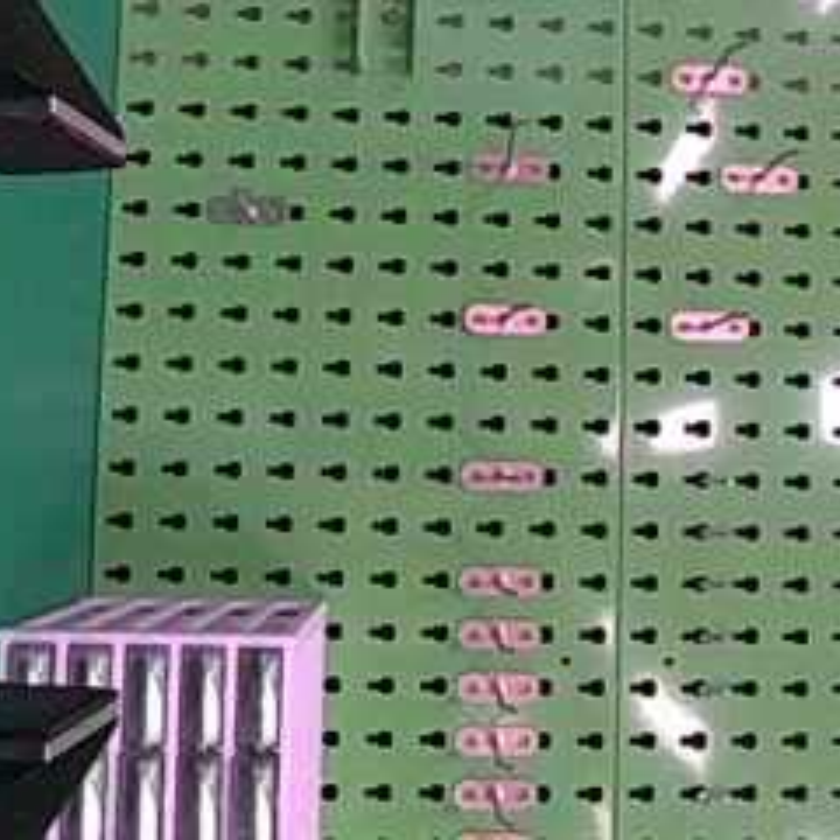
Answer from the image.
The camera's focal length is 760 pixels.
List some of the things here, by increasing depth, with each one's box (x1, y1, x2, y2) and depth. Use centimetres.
pink pegboard hook: [455, 777, 539, 822]; 69.3 cm
pink pegboard hook: [455, 724, 539, 763]; 69.6 cm
pink pegboard hook: [455, 672, 542, 710]; 69.7 cm
pink pegboard hook: [458, 620, 542, 651]; 70.0 cm
pink pegboard hook: [458, 567, 542, 598]; 70.1 cm
pink pegboard hook: [462, 462, 546, 494]; 70.6 cm
pink pegboard hook: [466, 304, 550, 336]; 71.3 cm
pink pegboard hook: [668, 312, 752, 343]; 72.0 cm
pink pegboard hook: [469, 154, 556, 186]; 72.3 cm
pink pegboard hook: [721, 164, 802, 196]; 73.1 cm
pink pegboard hook: [672, 63, 752, 98]; 73.2 cm

